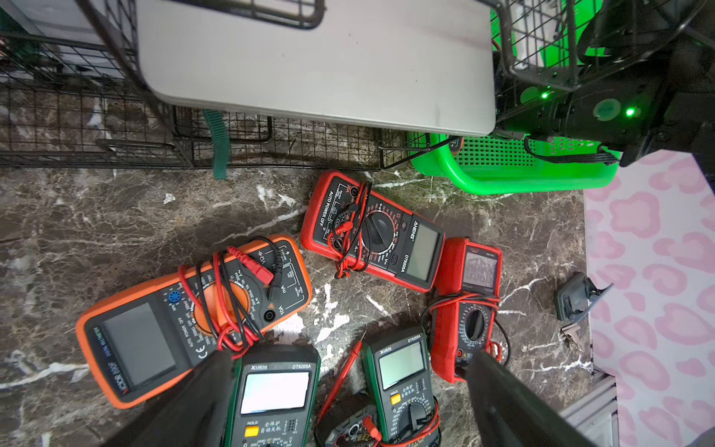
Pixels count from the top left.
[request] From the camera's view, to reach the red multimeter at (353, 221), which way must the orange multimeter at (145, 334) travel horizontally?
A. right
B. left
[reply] A
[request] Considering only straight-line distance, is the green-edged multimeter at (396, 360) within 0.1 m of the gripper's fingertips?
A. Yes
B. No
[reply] B
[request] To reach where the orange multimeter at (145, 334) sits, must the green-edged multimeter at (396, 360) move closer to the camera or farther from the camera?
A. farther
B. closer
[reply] B
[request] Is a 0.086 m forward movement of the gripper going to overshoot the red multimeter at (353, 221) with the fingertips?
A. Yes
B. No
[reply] B
